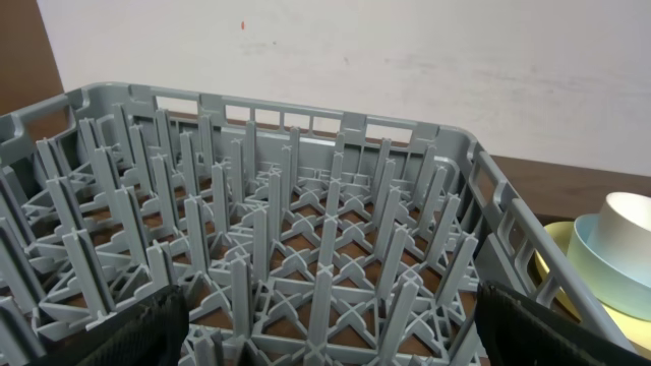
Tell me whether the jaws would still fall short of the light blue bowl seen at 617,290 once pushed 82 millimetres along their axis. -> yes
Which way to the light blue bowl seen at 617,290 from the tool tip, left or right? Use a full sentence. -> The light blue bowl seen at 617,290 lies to the gripper's right.
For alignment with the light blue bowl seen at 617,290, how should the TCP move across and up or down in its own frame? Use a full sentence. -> In the tool frame, pointing the fingers straight at the light blue bowl seen at 617,290 calls for a shift of 266 millimetres right and 147 millimetres down.
